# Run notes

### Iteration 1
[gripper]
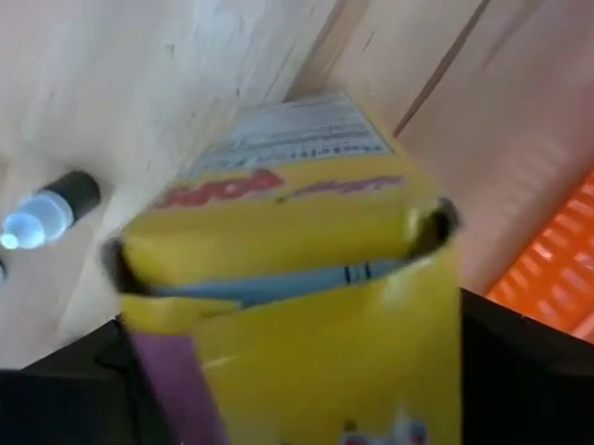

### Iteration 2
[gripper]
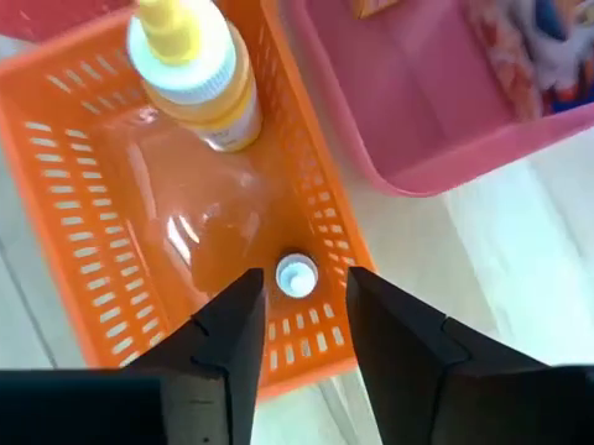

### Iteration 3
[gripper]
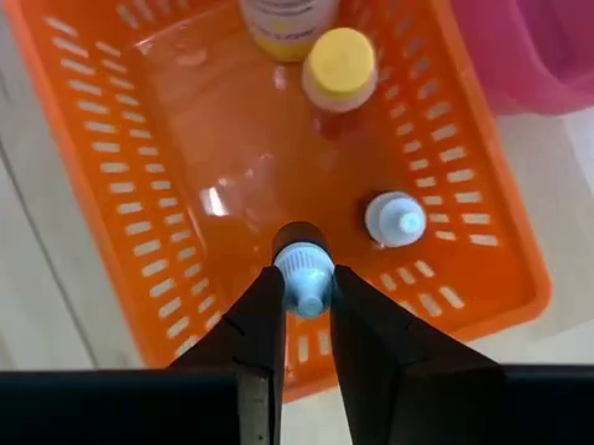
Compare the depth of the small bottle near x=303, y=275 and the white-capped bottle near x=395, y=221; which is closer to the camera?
the small bottle
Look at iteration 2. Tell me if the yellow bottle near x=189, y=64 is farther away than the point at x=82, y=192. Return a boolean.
false
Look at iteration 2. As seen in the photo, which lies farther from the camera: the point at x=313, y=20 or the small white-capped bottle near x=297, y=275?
the point at x=313, y=20
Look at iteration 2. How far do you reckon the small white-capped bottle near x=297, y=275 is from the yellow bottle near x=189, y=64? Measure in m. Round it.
approximately 0.09 m
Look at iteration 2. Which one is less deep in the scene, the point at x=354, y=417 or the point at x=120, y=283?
the point at x=120, y=283
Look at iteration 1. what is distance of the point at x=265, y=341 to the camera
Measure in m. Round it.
approximately 0.05 m
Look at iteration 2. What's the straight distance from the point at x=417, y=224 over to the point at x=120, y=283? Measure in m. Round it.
approximately 0.15 m
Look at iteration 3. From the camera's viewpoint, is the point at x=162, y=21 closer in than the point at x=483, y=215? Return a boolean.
false
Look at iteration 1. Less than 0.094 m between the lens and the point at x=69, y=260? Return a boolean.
false
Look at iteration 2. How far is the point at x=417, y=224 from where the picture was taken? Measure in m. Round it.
approximately 0.21 m
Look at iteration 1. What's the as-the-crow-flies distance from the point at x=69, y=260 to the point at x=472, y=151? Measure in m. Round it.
approximately 0.18 m
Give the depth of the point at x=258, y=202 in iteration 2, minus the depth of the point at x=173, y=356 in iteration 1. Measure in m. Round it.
0.15 m
